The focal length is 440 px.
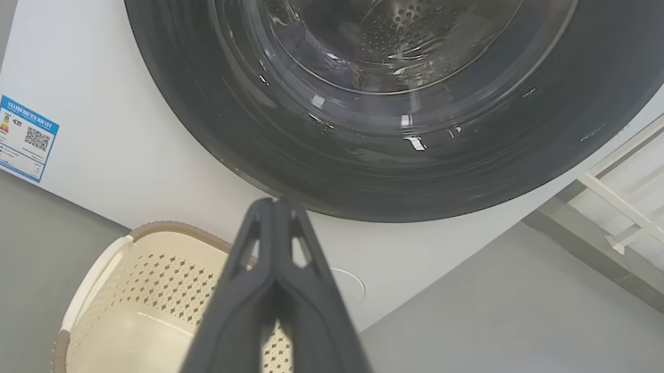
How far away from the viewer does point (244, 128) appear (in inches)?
15.94

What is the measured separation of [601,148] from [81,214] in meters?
0.59

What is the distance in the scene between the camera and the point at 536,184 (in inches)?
18.12

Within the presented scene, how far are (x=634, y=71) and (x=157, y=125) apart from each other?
17.45 inches

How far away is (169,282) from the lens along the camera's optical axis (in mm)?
493

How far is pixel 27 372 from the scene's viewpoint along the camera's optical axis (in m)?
0.40

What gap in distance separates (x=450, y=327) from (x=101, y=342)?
63.3cm

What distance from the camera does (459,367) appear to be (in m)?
0.81

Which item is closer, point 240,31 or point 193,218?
point 240,31

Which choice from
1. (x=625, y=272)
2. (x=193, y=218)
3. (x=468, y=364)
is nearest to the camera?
(x=193, y=218)

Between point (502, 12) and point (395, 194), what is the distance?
0.20 meters

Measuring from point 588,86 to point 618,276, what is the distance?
4.138 feet

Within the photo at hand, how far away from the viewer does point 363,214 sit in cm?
46.5

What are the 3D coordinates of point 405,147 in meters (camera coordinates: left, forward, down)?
(-0.073, 0.445, -0.039)

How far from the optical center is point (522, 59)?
40.8 centimetres

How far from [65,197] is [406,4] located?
0.45 m

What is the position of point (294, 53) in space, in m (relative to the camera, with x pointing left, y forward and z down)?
(0.035, 0.411, -0.128)

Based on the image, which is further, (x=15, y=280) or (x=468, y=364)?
(x=468, y=364)

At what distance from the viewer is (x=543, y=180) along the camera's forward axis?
0.46 metres

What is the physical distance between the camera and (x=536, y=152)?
0.43 meters

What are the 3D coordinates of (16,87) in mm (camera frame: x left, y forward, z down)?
(327, 410, -100)

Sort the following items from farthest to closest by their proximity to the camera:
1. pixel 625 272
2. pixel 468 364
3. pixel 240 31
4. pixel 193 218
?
pixel 625 272, pixel 468 364, pixel 193 218, pixel 240 31

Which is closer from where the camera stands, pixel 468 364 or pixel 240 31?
pixel 240 31
